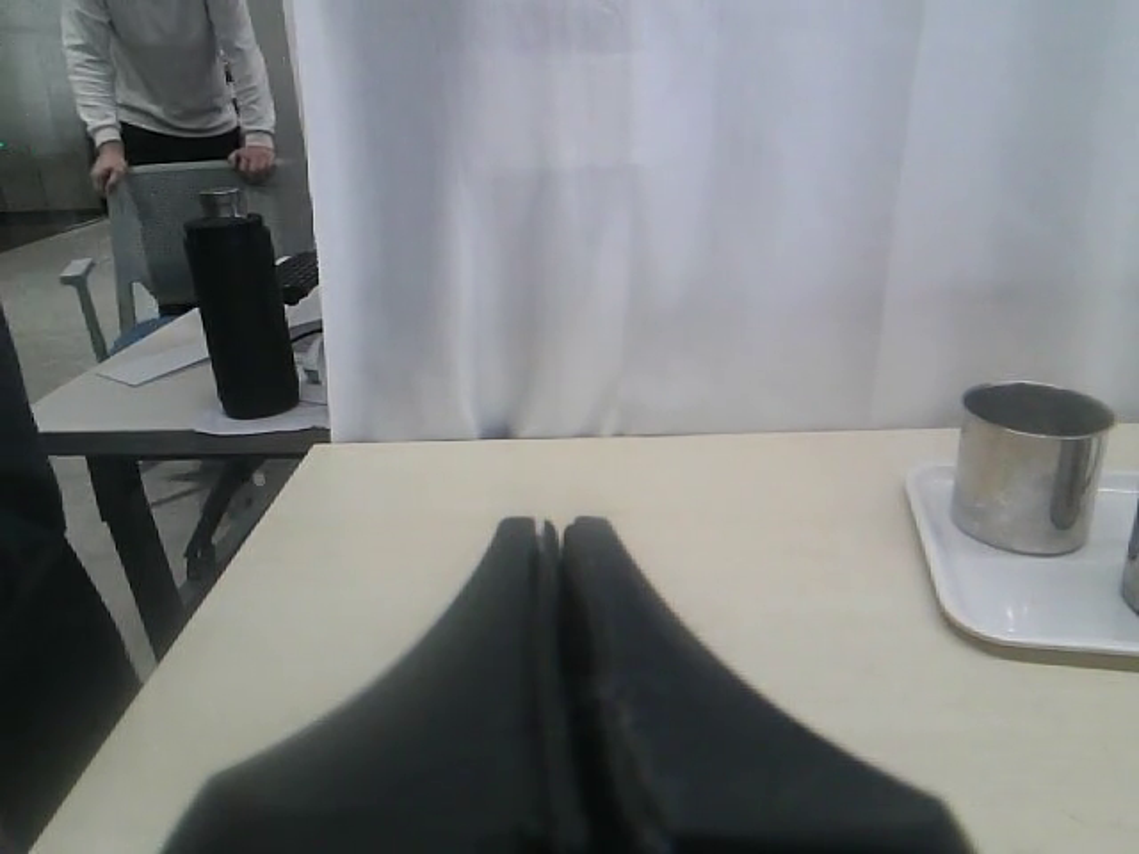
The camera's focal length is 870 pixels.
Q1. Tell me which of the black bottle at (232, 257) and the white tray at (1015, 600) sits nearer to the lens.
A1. the white tray

